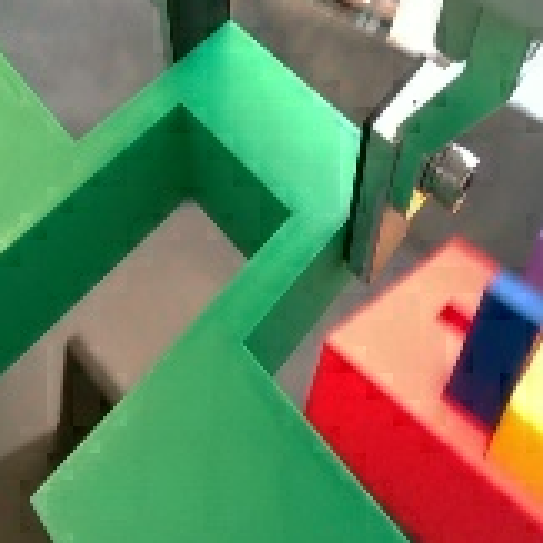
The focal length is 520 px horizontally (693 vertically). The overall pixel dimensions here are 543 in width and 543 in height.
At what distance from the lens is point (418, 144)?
0.098 metres

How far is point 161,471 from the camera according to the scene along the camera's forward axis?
0.306 feet

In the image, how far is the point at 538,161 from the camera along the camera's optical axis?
50.8cm

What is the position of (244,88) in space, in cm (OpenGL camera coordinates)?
(-0.7, 3.6, -13.4)

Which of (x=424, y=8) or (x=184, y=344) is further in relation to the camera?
(x=424, y=8)

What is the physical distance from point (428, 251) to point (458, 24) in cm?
50.2

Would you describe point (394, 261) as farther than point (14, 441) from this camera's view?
Yes

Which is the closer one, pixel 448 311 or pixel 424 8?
pixel 448 311

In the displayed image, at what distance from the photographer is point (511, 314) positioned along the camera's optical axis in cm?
27.2

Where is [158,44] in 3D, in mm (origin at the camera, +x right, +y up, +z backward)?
(-114, 172, -518)

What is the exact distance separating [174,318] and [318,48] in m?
0.367

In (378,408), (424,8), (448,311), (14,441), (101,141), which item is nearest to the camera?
(101,141)

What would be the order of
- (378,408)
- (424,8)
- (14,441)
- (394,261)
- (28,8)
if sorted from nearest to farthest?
1. (14,441)
2. (378,408)
3. (28,8)
4. (394,261)
5. (424,8)

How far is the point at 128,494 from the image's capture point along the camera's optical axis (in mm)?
92

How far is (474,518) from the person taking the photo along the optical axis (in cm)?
26.9

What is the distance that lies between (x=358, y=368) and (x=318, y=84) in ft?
1.299

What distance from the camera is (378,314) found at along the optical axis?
344 mm

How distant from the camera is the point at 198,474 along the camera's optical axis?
0.305 ft

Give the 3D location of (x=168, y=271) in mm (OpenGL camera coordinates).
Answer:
(-82, 0, -409)

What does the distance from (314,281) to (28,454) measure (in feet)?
0.634

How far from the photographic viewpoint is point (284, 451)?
9.4cm

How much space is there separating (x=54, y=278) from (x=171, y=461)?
0.052m
